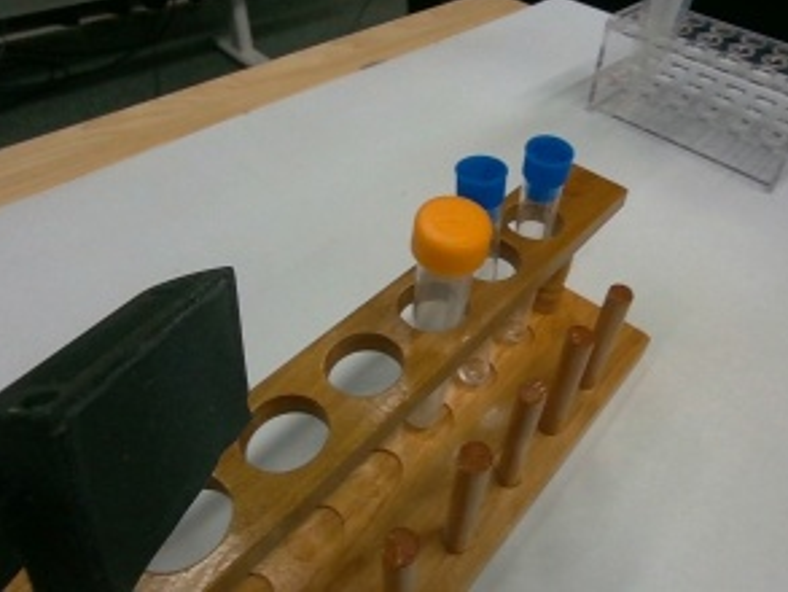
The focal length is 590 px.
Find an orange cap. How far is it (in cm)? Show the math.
Location: (450, 238)
Edge pixels: (412, 236), (490, 236)
Apparent size = 490 - 412 = 78 px
Physical size ~ 2.1 cm
Distance from the camera = focal length * physical size / apparent size = 590 * 2.1 / 78 = 15.9 cm
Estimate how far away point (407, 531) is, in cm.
14.7
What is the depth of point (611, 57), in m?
0.449
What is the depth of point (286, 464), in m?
0.234
